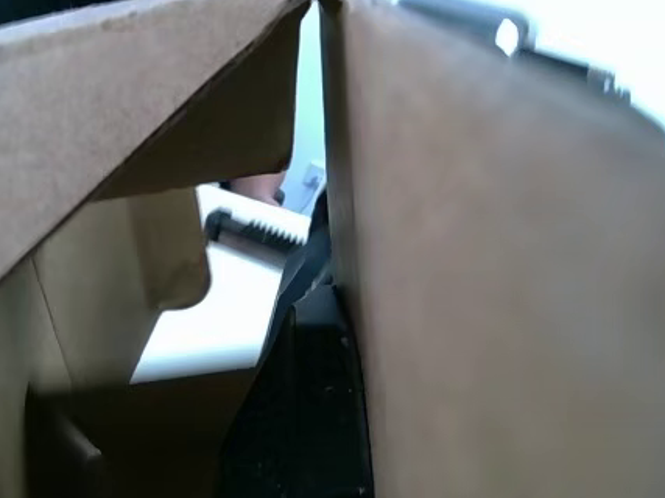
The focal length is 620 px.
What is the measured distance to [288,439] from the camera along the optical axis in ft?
0.21

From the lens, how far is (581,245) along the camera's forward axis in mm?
47

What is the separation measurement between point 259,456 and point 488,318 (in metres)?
0.03

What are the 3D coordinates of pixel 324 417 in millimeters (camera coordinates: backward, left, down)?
(-67, 1, 18)

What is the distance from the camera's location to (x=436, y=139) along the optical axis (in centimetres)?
6.2

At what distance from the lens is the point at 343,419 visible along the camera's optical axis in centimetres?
6.7

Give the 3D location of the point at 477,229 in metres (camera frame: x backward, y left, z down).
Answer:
(-0.058, -0.013, -0.002)

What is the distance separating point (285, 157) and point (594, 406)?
70mm

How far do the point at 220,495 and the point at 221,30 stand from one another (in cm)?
4.6

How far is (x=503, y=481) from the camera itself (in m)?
0.06

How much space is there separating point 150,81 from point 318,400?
0.123 ft

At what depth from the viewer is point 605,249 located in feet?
0.15

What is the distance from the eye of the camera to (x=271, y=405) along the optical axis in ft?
0.22

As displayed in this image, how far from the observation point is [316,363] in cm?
7.1

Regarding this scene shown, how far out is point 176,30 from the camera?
0.05 metres

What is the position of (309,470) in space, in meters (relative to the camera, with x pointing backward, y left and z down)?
(-0.064, 0.003, 0.023)
